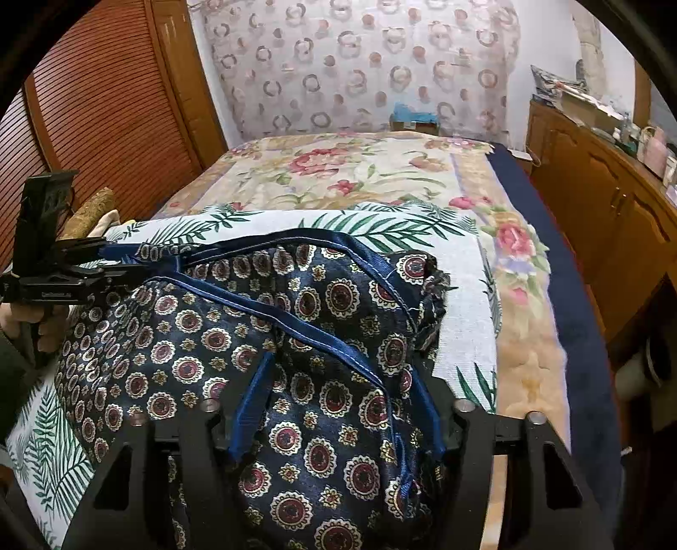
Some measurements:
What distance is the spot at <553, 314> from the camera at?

391 mm

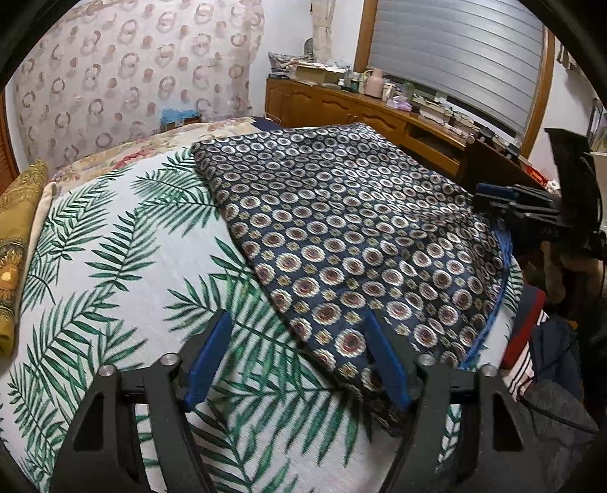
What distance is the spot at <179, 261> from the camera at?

168 mm

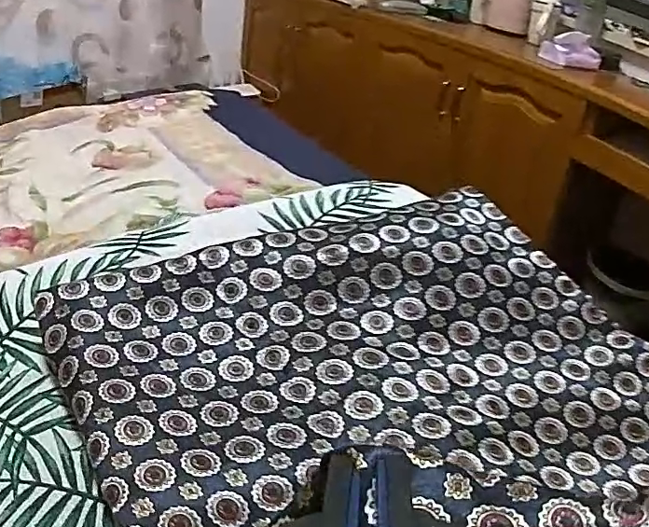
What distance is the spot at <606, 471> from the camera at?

219 mm

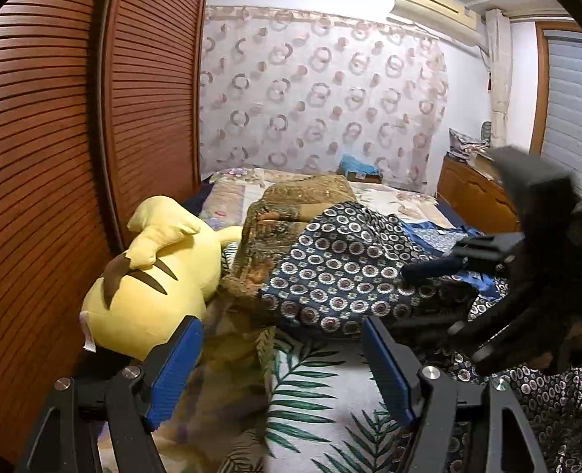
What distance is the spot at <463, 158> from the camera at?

1872 mm

